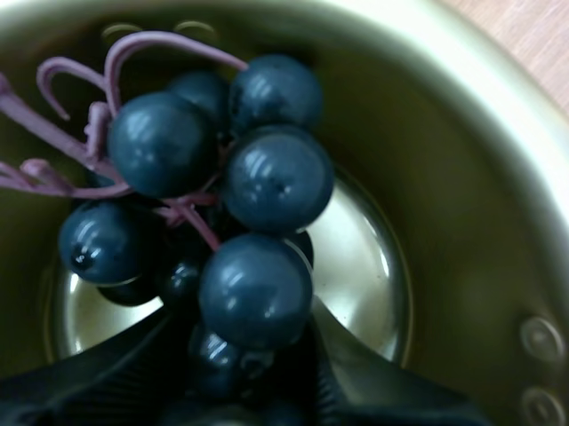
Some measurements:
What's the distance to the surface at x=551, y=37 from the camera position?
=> 5.1 inches
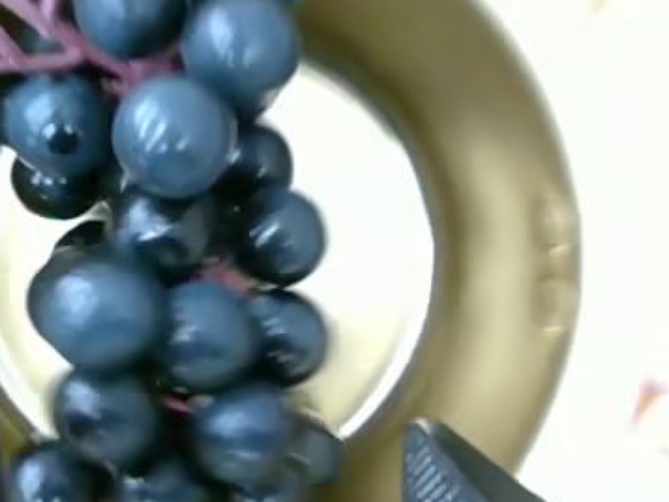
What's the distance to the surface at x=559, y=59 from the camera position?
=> 8.5 inches
